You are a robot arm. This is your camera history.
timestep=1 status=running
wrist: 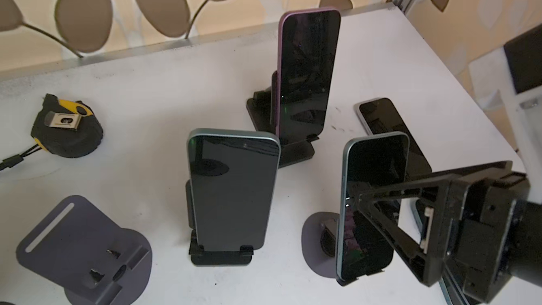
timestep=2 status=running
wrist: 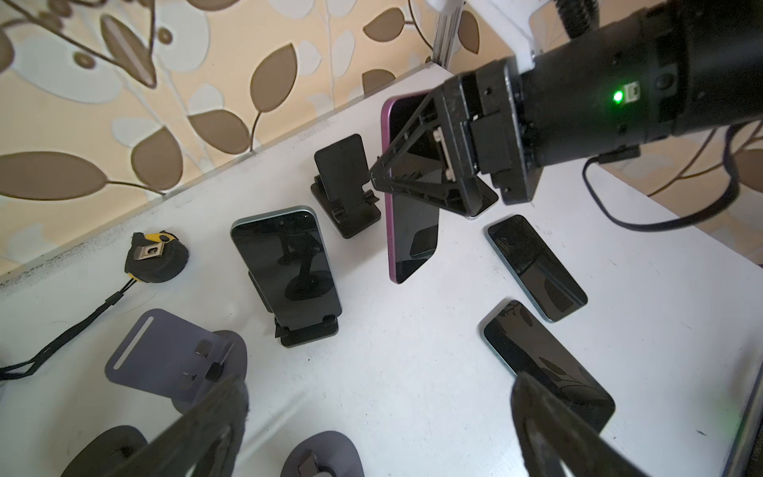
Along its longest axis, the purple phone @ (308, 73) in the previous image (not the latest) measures 14.3 cm.
